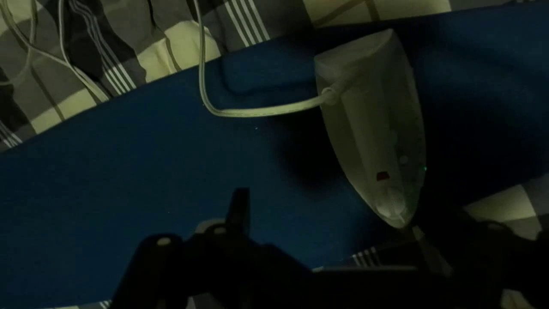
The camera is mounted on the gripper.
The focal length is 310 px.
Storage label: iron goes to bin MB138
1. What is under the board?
Plaid fabric
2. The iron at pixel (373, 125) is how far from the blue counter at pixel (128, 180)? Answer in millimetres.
approximately 413 mm
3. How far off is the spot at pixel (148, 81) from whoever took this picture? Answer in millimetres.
approximately 485 mm
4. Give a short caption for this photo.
Iron on a board in dim light
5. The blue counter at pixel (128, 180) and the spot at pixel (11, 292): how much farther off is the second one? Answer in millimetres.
approximately 152 mm
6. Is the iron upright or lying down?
Lying down
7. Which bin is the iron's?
The iron goes in bin MB138.
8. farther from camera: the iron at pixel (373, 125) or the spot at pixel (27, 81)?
the spot at pixel (27, 81)
